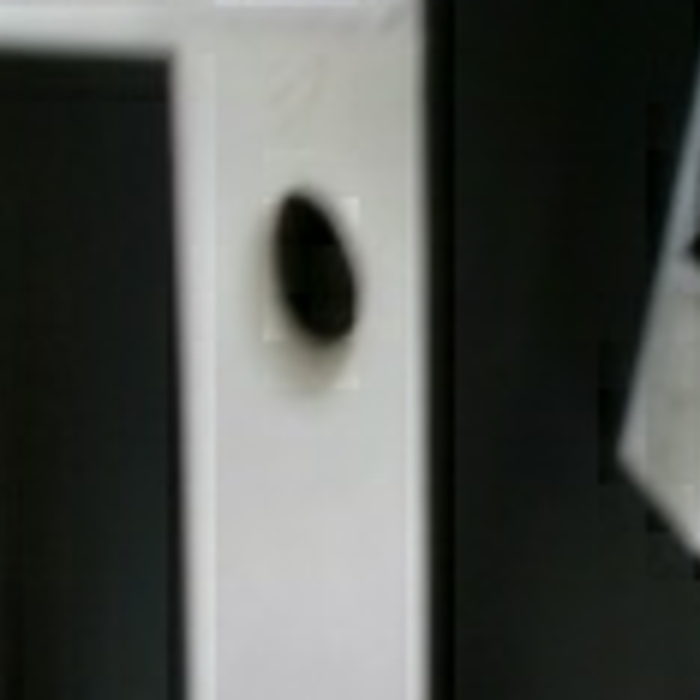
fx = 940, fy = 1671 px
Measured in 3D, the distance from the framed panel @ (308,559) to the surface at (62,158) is 58 mm.
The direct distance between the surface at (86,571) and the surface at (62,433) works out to 13 mm.
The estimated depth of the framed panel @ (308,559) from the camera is 123 mm.
